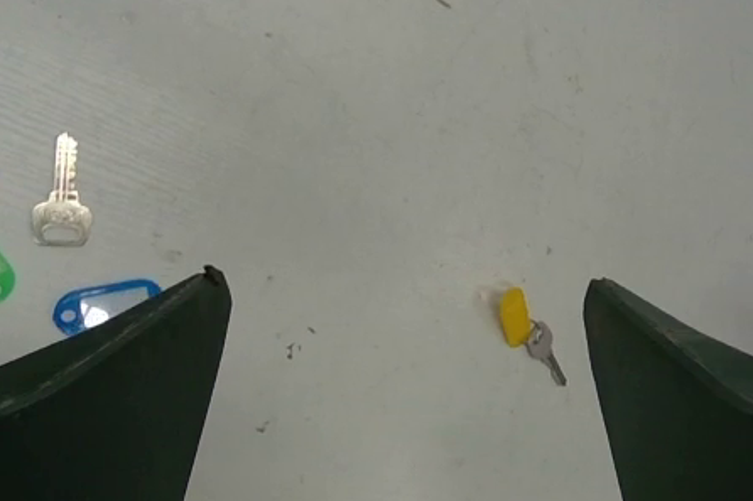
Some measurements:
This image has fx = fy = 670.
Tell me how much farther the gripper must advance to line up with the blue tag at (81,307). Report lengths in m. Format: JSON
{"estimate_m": 0.078}

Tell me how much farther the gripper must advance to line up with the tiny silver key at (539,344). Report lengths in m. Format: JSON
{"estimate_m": 0.141}

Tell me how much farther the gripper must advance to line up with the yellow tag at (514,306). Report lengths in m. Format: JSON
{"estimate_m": 0.149}

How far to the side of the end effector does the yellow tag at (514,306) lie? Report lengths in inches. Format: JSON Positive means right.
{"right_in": 2.4}

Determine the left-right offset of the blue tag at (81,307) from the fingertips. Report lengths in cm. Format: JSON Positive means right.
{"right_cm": -15.8}

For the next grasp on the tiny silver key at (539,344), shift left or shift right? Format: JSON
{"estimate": "right"}

